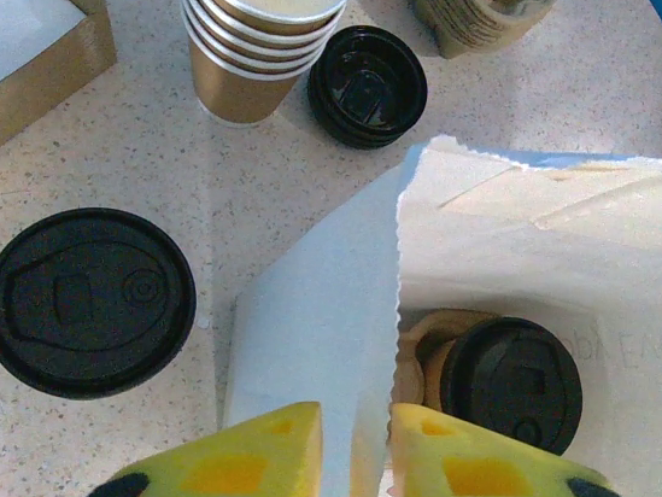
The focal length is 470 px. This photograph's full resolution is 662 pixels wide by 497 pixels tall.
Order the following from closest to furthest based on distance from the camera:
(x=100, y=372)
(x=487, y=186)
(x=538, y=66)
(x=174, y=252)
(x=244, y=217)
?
(x=487, y=186) → (x=100, y=372) → (x=174, y=252) → (x=244, y=217) → (x=538, y=66)

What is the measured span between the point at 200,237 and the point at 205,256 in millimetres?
14

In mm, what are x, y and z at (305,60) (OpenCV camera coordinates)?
(-14, -108, 273)

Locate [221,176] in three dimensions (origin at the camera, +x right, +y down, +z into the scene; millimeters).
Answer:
(-80, -52, 347)

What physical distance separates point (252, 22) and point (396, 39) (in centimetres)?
17.4

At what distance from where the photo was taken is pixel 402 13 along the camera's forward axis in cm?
43.6

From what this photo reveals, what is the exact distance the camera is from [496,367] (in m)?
0.258

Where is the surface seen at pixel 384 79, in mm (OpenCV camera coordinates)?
(43, -137, 379)

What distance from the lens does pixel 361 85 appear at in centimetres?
37.2

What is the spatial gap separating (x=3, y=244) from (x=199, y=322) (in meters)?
0.128

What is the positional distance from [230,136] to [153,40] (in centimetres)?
9.1

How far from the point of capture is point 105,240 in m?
0.217

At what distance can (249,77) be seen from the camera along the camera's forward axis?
0.896 ft

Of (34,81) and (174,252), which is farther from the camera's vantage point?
(34,81)

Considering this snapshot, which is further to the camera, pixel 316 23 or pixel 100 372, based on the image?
pixel 316 23

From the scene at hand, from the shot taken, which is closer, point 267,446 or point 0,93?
point 267,446

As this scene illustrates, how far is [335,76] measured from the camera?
1.190ft

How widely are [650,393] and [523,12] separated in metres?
0.298

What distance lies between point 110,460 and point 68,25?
28.1cm

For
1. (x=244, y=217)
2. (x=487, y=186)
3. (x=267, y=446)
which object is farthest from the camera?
(x=244, y=217)

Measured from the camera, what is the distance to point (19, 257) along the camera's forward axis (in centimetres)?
20.5

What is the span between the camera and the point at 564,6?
513 millimetres

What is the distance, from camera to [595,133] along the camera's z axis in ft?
1.578
